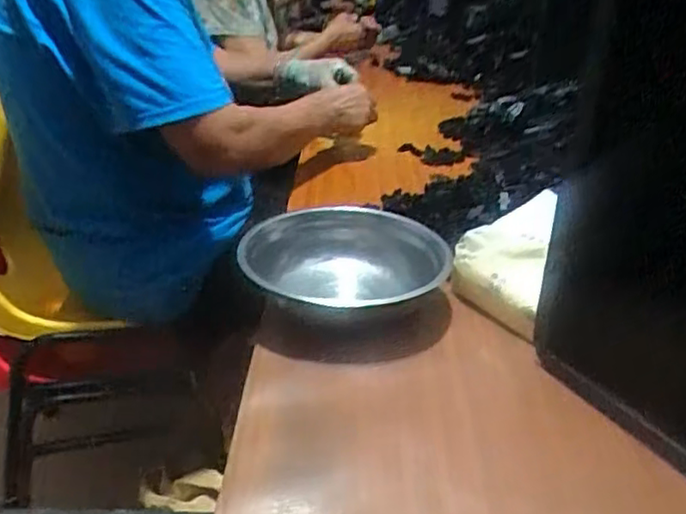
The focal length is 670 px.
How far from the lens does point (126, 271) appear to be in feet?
3.216

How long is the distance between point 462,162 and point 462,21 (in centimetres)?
127.4

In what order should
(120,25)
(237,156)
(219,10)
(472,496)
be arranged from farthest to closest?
1. (219,10)
2. (237,156)
3. (120,25)
4. (472,496)

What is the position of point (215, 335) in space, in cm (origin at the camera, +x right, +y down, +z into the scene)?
(-19.9, 12.3, 105.2)

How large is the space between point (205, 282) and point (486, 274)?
48.7 centimetres

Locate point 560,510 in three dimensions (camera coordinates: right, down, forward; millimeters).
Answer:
(144, 167, 444)

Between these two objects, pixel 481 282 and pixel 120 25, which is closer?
pixel 481 282

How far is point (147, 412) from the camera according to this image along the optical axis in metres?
1.054

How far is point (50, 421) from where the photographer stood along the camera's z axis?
1027mm

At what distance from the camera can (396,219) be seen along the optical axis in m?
0.728

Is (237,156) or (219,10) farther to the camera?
(219,10)

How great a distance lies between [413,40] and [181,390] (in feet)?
6.010

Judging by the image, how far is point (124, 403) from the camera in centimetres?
103.6

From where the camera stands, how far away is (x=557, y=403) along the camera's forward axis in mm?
549

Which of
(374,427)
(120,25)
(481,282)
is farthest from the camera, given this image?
(120,25)

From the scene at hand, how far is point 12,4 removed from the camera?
0.742 metres

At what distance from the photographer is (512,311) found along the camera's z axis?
634 millimetres

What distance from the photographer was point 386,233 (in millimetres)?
733

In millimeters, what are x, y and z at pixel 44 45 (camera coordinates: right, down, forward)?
(-338, -239, 763)

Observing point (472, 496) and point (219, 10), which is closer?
point (472, 496)

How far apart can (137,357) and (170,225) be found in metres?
0.225

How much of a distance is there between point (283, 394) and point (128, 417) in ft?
1.915

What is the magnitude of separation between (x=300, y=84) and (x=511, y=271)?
0.745m
